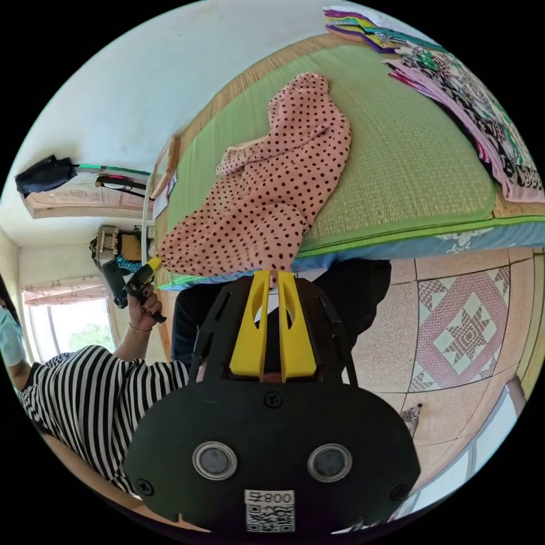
| viewer distance to the spot at (307,351) | 66 mm |
| depth reading for the spot at (297,138) | 210 mm |
| closer one (the spot at (158,353), the spot at (289,368)) | the spot at (289,368) |
| camera range to the spot at (242,346) | 67 mm |
| Euclidean distance the spot at (289,368) to the spot at (297,138) | 316 mm |
| the spot at (157,206) depth from viewpoint | 804 mm |
